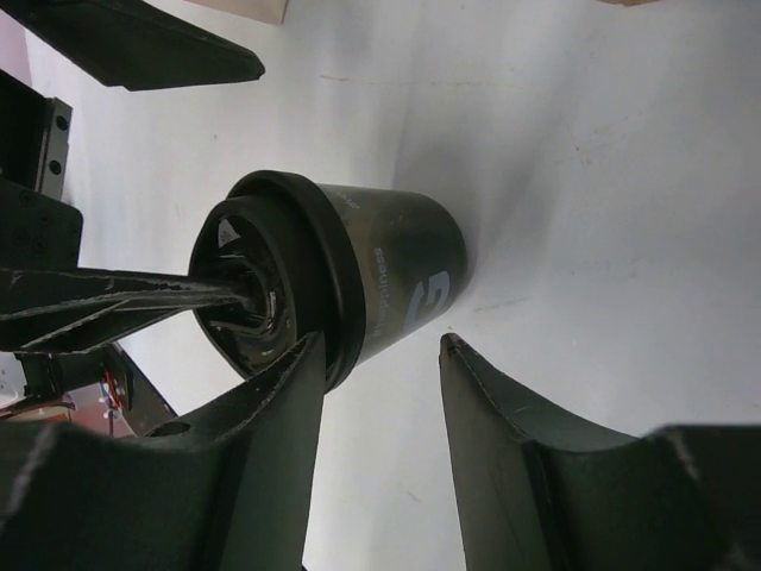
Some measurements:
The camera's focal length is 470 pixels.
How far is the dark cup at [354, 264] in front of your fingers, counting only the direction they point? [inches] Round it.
Roughly 1 in.
